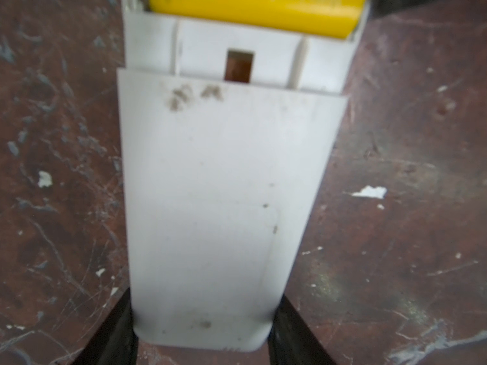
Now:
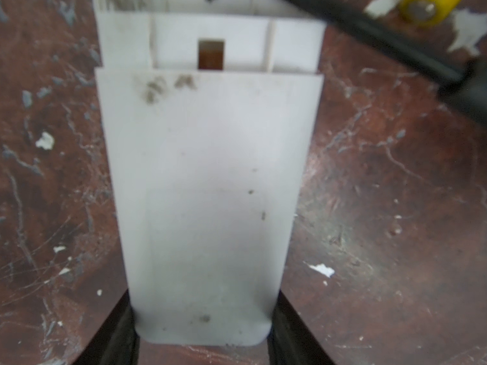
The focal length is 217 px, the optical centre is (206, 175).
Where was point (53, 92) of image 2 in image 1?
[30, 132]
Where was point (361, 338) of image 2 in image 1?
[459, 255]
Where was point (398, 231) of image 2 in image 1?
[450, 106]
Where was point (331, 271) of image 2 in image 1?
[382, 190]
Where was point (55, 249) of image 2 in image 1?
[98, 274]
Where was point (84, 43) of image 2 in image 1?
[31, 72]
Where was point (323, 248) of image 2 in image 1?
[358, 167]
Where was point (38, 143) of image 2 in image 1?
[40, 184]
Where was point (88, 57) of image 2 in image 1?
[40, 83]
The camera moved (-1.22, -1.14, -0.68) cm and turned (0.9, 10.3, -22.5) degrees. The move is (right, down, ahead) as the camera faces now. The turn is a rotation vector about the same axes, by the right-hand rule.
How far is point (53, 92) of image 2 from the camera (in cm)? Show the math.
In image 1: (30, 132)
Lens distortion: small, but non-square pixels can throw off triangulation
Estimated depth ≈ 6.6 cm
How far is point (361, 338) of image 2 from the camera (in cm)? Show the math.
In image 1: (459, 255)
Lens distortion: small, but non-square pixels can throw off triangulation
Estimated depth ≈ 10.6 cm
